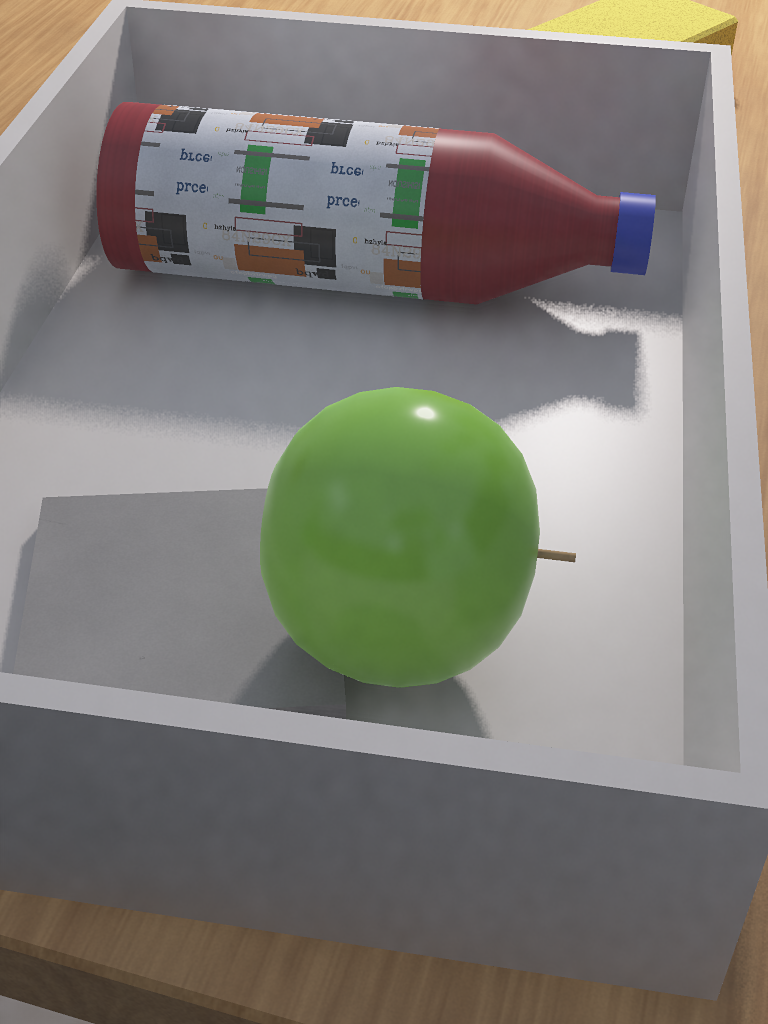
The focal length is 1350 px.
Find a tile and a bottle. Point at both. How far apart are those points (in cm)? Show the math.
Tile: at (165, 603), depth ~ 39.9 cm
Bottle: at (350, 206), depth ~ 49.5 cm
Offset in the image plane ~ 14.8 cm
Depth offset = 49.5 - 39.9 = 9.6 cm
Total distance = sqrt(offset in the image plane**2 + depth offset**2) = sqrt(14.8**2 + 9.6**2) = 17.6 cm
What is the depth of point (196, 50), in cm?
58.0
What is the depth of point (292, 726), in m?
0.284
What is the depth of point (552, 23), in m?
0.667
